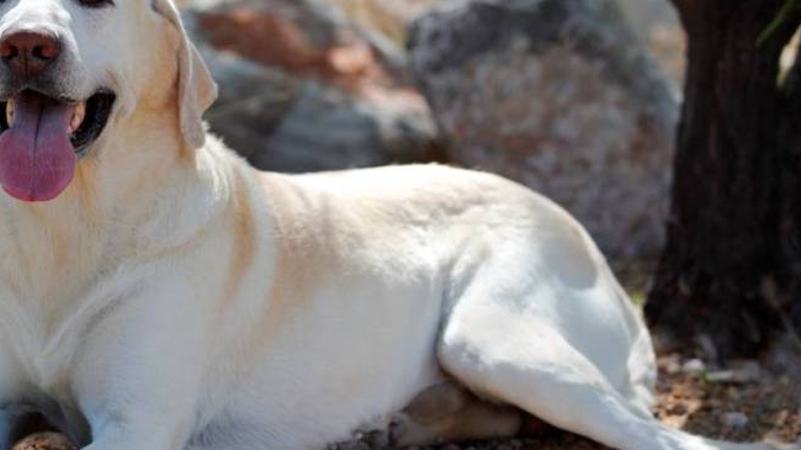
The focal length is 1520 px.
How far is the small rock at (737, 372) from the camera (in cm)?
502.3
